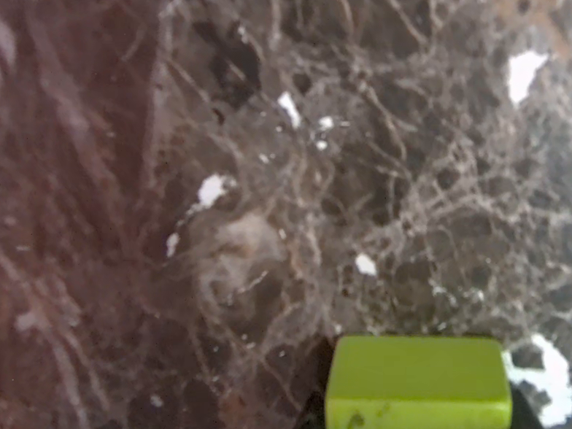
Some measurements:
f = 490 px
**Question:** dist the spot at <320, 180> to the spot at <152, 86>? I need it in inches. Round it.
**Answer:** 1 inch or so.

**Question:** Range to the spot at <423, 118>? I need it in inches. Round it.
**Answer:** Around 3 inches.

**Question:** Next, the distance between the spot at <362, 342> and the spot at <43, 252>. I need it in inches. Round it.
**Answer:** 2 inches

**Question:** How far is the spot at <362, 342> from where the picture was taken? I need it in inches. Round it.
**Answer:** The depth is 4 inches.

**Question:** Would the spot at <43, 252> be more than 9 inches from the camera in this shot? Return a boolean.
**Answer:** False

